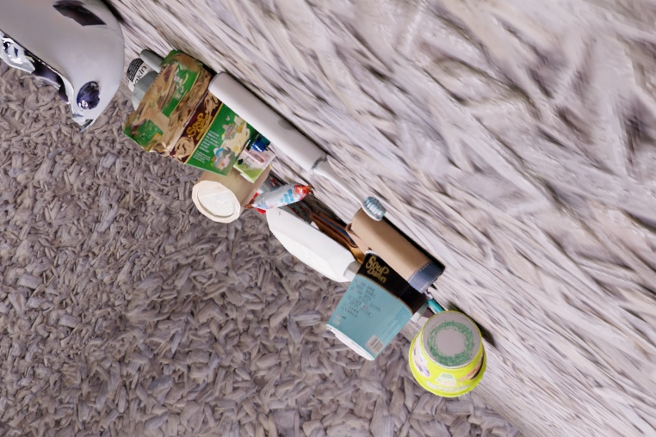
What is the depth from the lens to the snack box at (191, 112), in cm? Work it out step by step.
Edge pixels: (123, 132), (258, 132)
Actual size parallel to the image plane ≈ 15.9 cm
Size in the image = 258 − 123 = 135 px
Focal length ≈ 790 px
Distance from the camera = focal length × actual size ÷ size in the image = 790 × 15.9 ÷ 135 = 93.0 cm
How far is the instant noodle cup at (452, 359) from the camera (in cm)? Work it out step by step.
Edge pixels: (447, 310), (447, 397)
Actual size parallel to the image plane ≈ 12.1 cm
Size in the image = 397 − 310 = 87 px
Distance from the camera = focal length × actual size ÷ size in the image = 790 × 12.1 ÷ 87 = 109.9 cm
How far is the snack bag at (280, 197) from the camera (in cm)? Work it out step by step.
Edge pixels: (248, 206), (311, 187)
Actual size parallel to the image plane ≈ 9.4 cm
Size in the image = √((311 − 248)² + (206 − 187)²) = 66 px
Distance from the camera = focal length × actual size ÷ size in the image = 790 × 9.4 ÷ 66 = 112.5 cm
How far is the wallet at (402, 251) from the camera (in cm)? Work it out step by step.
Edge pixels: (352, 218), (436, 280)
Actual size parallel to the image plane ≈ 11.8 cm
Size in the image = √((436 − 352)² + (280 − 218)²) = 104 px
Distance from the camera = focal length × actual size ÷ size in the image = 790 × 11.8 ÷ 104 = 89.6 cm
